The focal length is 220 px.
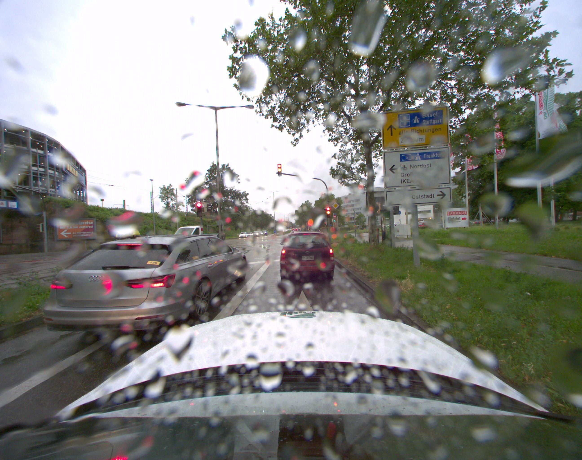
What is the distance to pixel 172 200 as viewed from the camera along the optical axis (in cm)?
4689

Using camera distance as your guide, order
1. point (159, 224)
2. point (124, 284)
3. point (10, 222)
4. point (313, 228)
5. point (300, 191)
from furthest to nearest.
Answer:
point (159, 224), point (10, 222), point (300, 191), point (313, 228), point (124, 284)

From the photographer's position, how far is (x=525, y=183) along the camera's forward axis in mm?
33254

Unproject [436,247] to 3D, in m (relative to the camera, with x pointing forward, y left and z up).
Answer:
(12.40, -8.07, -1.07)

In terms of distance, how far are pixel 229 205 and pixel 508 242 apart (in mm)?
58947

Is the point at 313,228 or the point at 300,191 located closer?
the point at 313,228

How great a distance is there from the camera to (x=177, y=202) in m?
46.7

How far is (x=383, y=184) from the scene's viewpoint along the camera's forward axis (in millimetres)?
6840

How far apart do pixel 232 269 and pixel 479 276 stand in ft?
19.2

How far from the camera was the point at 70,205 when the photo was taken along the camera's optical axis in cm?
2929

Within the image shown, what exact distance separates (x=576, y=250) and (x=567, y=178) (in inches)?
115

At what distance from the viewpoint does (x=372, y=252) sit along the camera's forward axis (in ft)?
28.5

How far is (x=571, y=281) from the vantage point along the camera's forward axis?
4.54m

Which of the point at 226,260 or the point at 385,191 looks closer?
the point at 226,260

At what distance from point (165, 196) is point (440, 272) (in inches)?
2020

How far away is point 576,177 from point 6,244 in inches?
1928

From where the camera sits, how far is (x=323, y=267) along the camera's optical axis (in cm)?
614

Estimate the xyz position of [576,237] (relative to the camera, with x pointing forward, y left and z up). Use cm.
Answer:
(1110, -1435, -43)

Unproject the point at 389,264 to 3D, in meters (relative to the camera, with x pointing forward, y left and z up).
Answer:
(7.12, -3.08, -1.14)

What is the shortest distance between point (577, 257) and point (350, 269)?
7.85 meters

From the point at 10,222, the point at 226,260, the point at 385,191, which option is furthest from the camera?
the point at 10,222

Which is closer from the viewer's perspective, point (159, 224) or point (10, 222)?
point (10, 222)

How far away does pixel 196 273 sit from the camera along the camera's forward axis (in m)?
3.58
